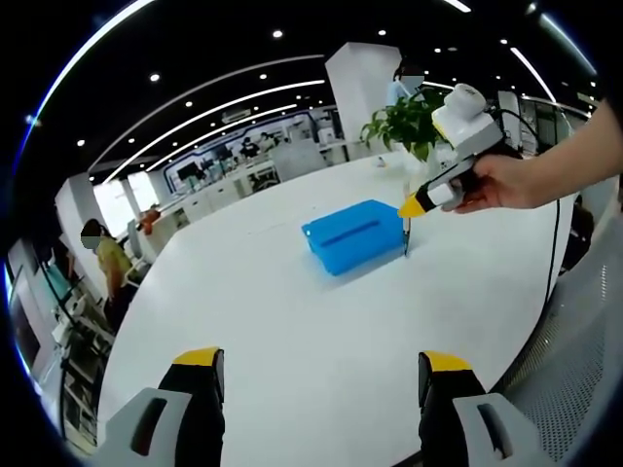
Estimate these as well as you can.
**Question:** Distance of pixel (236, 228) from the lens?
**Answer:** 25.9 inches.

**Question:** Not the pixel distance, the real one: how far is the bench at (292, 322) from pixel (306, 405)?
**Answer:** 4.8 inches.

**Question:** Compute the depth of pixel (495, 197) in camera coordinates.
**Answer:** 7.2 inches.

**Question:** depth of pixel (455, 191)
**Answer:** 7.5 inches.

**Question:** Say which is more distant from the camera: pixel (227, 110) or pixel (306, 405).
**Answer:** Pixel (227, 110).

**Question:** depth from camera for the bench at (292, 322)
**Answer:** 10.6 inches.

**Question:** How far does pixel (342, 262) lie from the point of view of this shot?
**Answer:** 12.5 inches.

